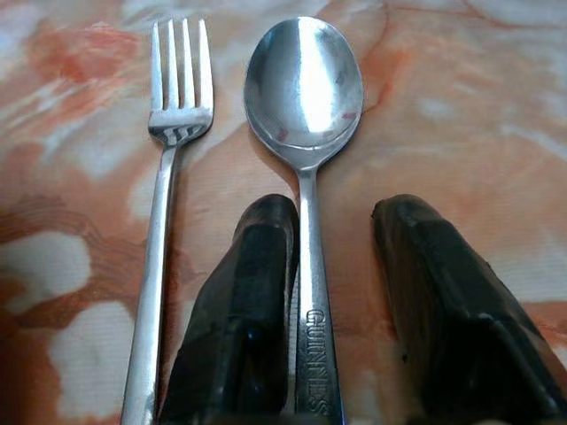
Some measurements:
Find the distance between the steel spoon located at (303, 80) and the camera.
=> Estimated at 12.0 cm.
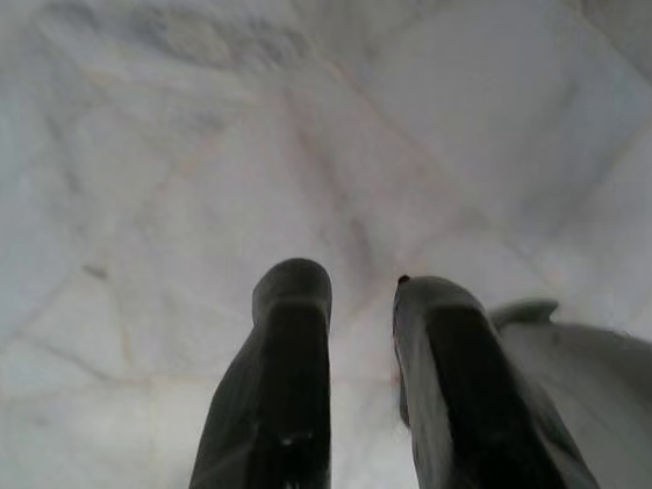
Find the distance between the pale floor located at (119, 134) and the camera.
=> Estimated at 67.2 cm.
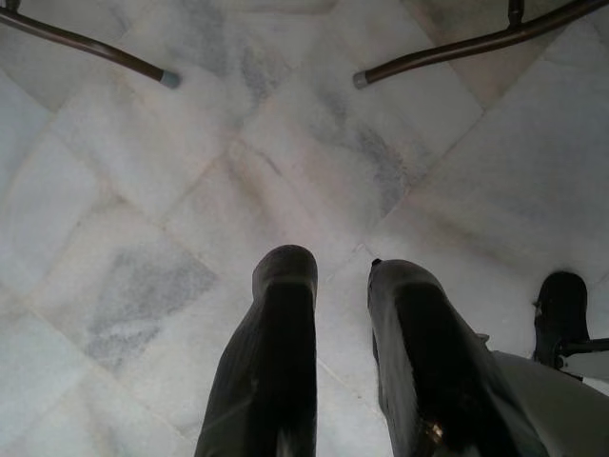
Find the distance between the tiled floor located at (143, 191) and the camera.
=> Estimated at 67.5 cm.
